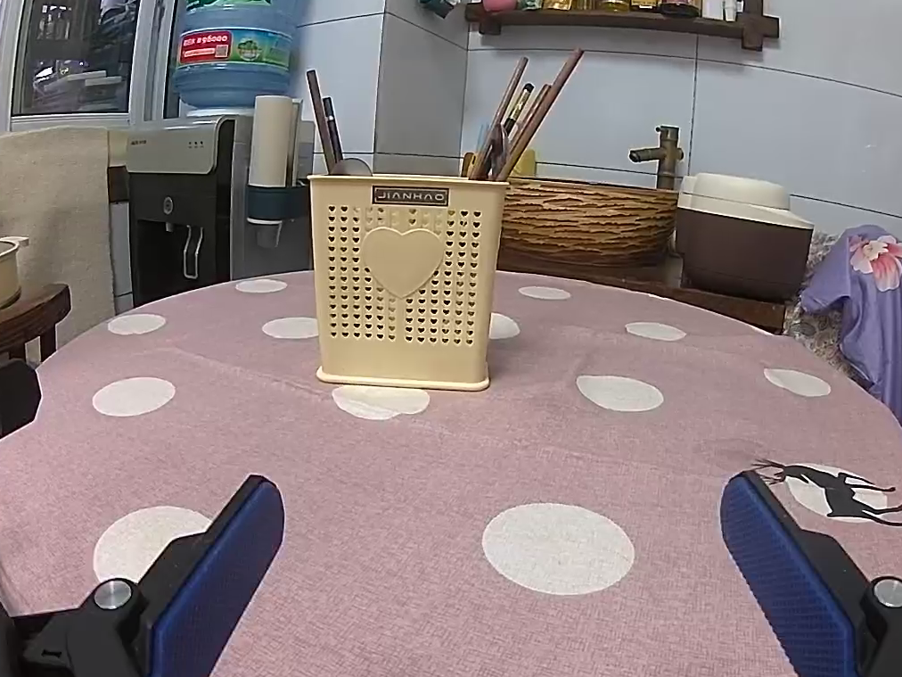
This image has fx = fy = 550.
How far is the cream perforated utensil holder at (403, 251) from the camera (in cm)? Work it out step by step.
Real span ≈ 12.9 cm
Edges: (315, 275), (492, 285)
Apparent span = √((492 − 315)² + (285 − 275)²) = 177 px
Distance = focal length × real span ÷ apparent span = 550 × 12.9 ÷ 177 = 40.1 cm
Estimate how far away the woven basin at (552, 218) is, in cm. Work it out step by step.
Real span ≈ 14.0 cm
Edges: (584, 262), (592, 183)
Apparent span = √((592 − 584)² + (262 − 183)²) = 79 px
Distance = focal length × real span ÷ apparent span = 550 × 14.0 ÷ 79 = 97.5 cm
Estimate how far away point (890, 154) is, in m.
1.030
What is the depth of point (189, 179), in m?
0.880
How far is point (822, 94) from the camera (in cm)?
106.0
